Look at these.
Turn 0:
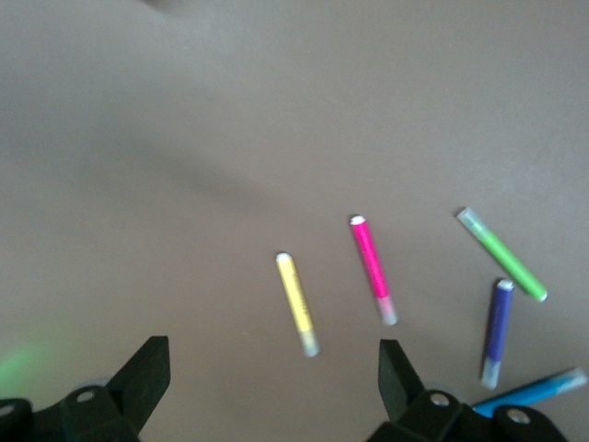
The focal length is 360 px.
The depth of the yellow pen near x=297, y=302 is 416 millimeters.
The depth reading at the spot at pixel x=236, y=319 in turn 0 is 442 millimeters.
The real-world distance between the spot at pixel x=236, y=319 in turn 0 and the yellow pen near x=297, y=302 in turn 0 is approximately 84 millimeters.
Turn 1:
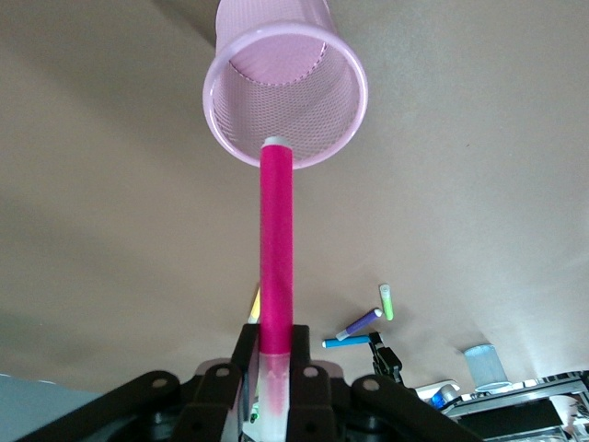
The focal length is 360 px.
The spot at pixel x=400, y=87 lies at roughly 303 millimeters from the camera.
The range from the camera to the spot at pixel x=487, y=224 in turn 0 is 378 millimeters.
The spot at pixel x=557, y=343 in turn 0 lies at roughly 400 millimeters from the camera.
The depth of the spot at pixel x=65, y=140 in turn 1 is 304 millimeters.
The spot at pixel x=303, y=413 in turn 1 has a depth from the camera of 91 millimeters.
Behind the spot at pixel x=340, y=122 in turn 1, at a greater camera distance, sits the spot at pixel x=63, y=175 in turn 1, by 113 millimeters.
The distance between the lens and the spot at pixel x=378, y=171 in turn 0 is 379 millimeters.
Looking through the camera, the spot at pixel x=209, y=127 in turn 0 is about 388 millimeters away.
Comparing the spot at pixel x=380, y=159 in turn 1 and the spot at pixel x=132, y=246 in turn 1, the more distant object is the spot at pixel x=132, y=246 in turn 1.
